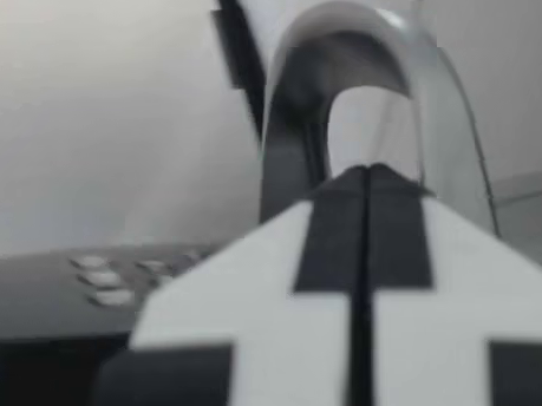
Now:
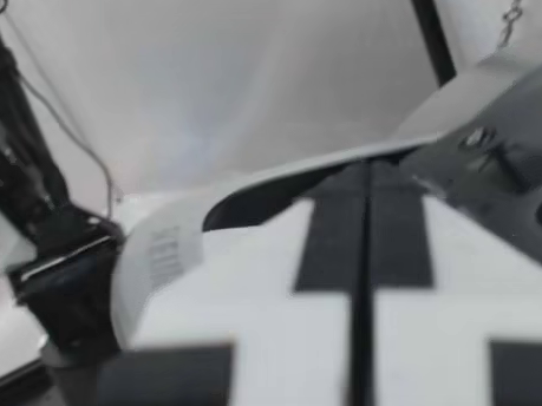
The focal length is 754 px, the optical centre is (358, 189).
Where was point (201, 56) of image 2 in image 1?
[52, 247]
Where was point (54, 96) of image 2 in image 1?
out of view
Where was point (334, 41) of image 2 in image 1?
[192, 238]
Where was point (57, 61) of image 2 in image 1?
out of view
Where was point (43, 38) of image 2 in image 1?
out of view
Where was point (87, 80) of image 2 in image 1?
out of view
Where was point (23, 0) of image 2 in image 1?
out of view
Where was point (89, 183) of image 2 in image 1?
out of view
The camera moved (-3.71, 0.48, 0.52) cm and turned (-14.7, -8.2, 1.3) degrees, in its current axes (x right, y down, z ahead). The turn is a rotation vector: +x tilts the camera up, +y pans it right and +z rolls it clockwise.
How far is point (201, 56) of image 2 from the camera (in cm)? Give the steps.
Same point in image 1: (52, 247)
Lens distortion: small
Corrected for the turn = (52, 247) rotated by (14.7, 8.2, -1.3) degrees = (168, 59)
Shift in x = 168 - 201 = -33 px
Pixels from centre = 168 - 358 = -190 px
Depth = (focal length × move right - pixels from centre × move ahead) / shift = (754 × (-3.71) - (-190) × 0.52) / (-33) = (-2797.34 - (-98.8)) / (-33) = -2698.54 / (-33) = 81.8 cm
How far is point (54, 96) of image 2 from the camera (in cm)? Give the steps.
Same point in image 1: out of view, so can't triangulate
Depth ≈ 85.0 cm
